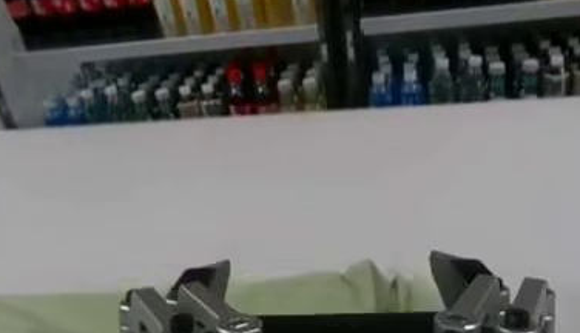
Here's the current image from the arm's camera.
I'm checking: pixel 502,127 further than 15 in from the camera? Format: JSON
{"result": true}
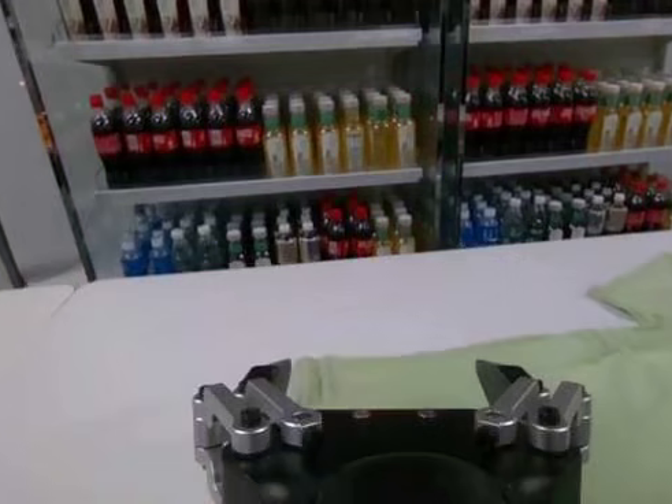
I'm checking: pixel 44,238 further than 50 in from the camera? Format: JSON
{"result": true}
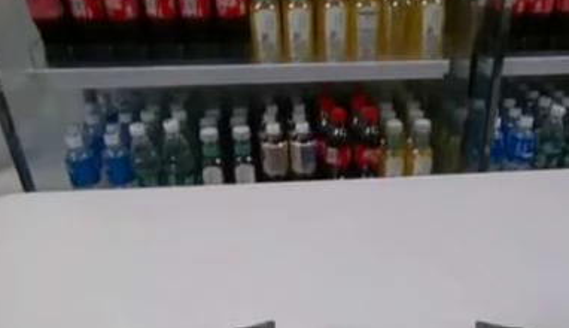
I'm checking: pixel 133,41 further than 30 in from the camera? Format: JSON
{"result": true}
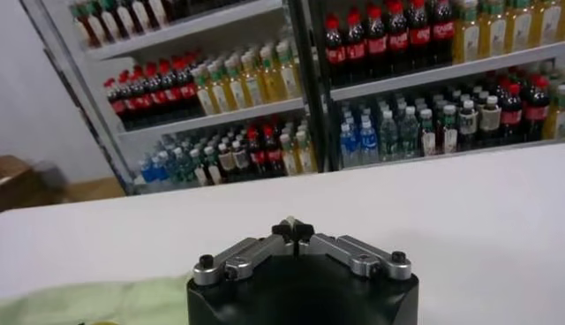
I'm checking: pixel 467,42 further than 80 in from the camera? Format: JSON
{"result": false}
